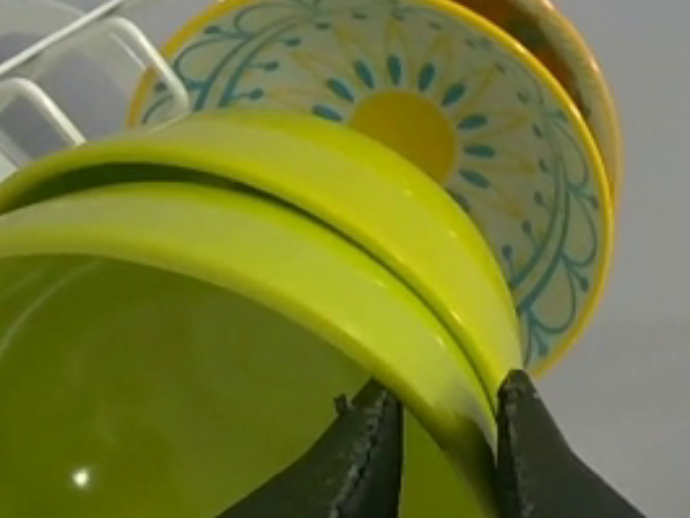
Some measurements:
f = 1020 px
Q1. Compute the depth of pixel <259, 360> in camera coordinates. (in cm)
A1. 20.4 centimeters

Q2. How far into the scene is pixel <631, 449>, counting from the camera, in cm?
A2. 60.9 centimeters

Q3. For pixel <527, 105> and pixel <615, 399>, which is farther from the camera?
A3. pixel <615, 399>

